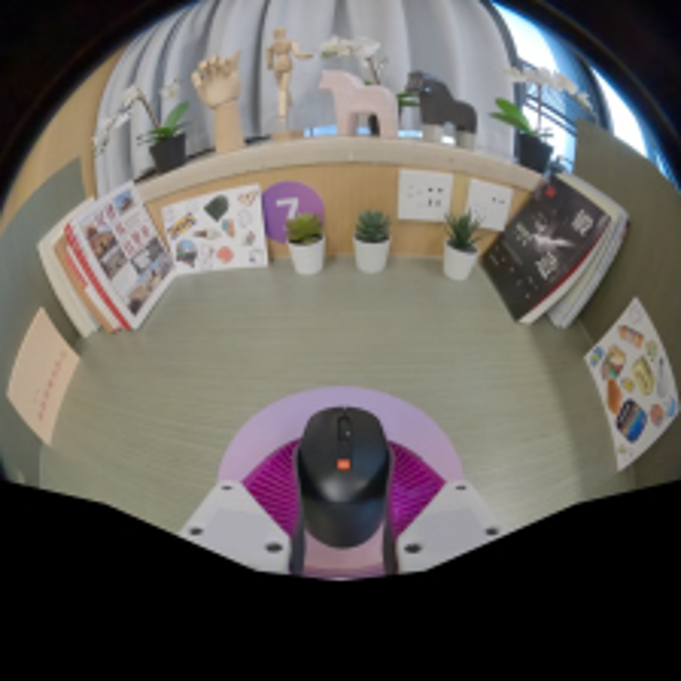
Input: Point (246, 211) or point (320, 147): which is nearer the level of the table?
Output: point (246, 211)
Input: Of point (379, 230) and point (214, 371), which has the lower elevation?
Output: point (214, 371)
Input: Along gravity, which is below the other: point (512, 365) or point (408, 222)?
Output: point (512, 365)
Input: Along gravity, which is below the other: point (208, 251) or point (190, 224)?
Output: point (208, 251)
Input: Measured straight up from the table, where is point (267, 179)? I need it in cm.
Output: 15.5 cm
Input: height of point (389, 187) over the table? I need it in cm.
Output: 13.2 cm
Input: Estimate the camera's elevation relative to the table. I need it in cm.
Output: 24.9 cm
